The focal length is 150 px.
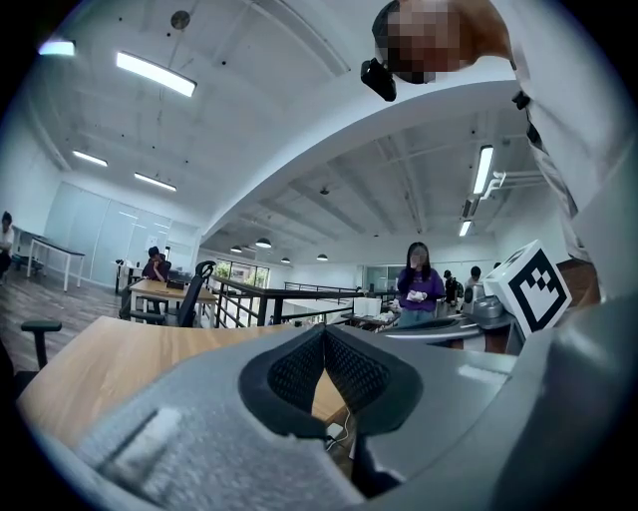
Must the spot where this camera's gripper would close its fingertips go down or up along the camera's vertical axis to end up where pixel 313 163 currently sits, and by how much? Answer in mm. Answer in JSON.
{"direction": "up", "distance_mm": 864}

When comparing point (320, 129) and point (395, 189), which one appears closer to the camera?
point (320, 129)

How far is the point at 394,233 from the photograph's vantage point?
18.908 ft

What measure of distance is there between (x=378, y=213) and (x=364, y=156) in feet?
7.34

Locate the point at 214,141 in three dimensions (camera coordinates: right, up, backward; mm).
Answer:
(-2215, 2335, -2324)

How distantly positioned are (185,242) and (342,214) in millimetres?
5384

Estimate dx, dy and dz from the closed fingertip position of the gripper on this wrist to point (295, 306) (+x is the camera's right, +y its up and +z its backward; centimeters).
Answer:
(-120.0, -247.2, -665.9)

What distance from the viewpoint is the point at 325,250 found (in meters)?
6.87

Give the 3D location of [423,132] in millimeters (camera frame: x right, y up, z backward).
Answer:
(1603, 1900, -1715)

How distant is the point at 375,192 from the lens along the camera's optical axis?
3.72 meters

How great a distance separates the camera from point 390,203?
13.359ft

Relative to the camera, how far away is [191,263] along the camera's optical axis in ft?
12.90

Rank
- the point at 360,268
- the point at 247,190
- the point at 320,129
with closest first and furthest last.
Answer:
the point at 320,129, the point at 247,190, the point at 360,268

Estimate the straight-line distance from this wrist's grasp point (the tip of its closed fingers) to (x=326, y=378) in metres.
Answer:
0.53

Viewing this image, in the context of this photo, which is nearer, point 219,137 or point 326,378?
point 326,378

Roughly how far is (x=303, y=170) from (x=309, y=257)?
5754 mm

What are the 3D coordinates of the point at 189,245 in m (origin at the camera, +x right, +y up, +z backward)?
(-4.325, 0.264, -4.053)

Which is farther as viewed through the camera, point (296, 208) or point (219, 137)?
point (296, 208)

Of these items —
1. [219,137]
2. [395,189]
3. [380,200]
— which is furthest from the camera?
[380,200]

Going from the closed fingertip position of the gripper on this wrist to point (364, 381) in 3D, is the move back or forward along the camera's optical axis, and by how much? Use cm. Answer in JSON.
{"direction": "back", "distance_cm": 4.5}

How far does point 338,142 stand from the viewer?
1.00 meters

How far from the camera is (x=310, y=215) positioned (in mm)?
5426

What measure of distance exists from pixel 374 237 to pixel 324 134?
5633 millimetres

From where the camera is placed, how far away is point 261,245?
4634 millimetres

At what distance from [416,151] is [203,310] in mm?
5075

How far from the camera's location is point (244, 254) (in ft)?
20.82

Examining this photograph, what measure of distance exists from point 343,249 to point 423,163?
4610 mm
